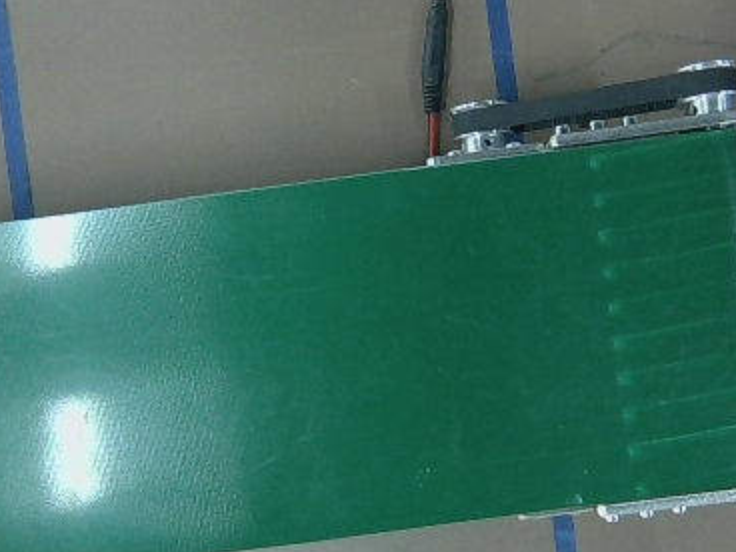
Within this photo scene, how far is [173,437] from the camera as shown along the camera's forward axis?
0.390 m

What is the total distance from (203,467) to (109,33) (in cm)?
21.4

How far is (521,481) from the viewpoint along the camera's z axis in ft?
1.235

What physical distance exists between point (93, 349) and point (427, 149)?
17.5 cm

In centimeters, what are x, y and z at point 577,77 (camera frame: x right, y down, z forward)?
(10.1, -9.6, 44.0)

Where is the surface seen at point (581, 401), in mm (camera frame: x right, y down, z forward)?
(88, 52, 376)

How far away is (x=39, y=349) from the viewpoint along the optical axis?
395 millimetres

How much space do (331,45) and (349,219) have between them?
0.110m

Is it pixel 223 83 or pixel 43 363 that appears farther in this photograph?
pixel 223 83

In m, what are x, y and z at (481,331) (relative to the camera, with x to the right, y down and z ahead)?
(0.047, 0.023, 0.380)

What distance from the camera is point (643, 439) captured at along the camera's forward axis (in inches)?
14.70

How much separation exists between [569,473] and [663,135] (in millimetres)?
147

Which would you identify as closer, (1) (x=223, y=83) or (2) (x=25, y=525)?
(2) (x=25, y=525)

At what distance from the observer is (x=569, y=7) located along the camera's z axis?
1.444 feet

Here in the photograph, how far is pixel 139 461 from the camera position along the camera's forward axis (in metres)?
0.391

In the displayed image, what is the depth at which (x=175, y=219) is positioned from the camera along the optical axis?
0.390 m

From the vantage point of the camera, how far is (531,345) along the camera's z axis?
378 millimetres

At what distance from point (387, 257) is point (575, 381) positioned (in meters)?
0.093

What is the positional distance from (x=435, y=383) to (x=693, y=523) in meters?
0.161

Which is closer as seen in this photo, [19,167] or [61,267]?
[61,267]

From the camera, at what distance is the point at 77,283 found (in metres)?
0.393
